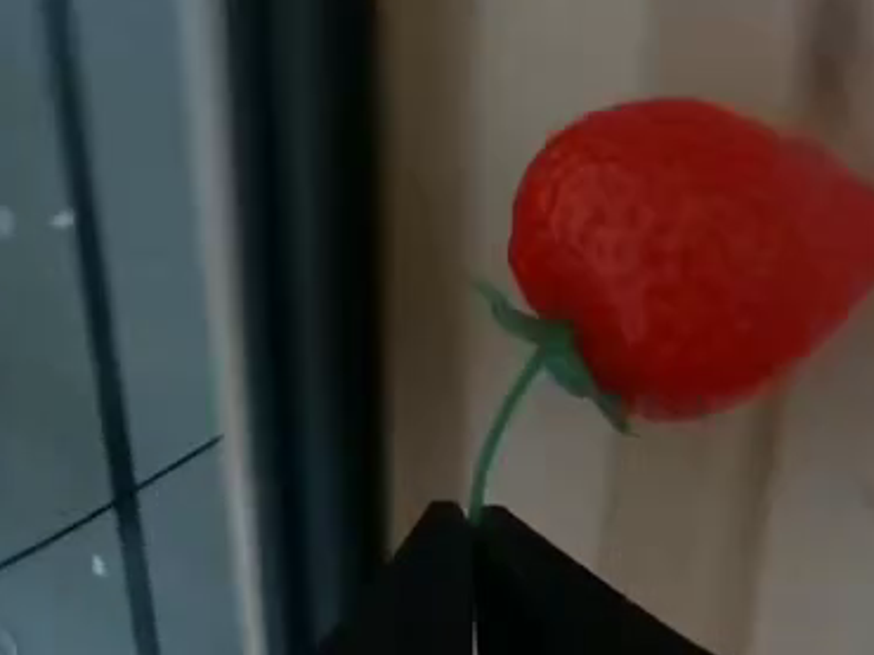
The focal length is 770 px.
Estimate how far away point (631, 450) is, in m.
0.12
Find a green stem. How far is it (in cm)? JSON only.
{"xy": [501, 426], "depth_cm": 12.7}
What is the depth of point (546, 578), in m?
0.08
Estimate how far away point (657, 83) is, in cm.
10.5
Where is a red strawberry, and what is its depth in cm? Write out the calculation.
Pixel: (707, 242)
Edge pixels: (534, 159), (811, 349)
Size in pixels = sqrt((811 - 534)**2 + (349 - 159)**2) = 336 px
Real size ~ 4.0 cm
Depth = focal length * real size / size in pixels = 770 * 4.0 / 336 = 9.2 cm
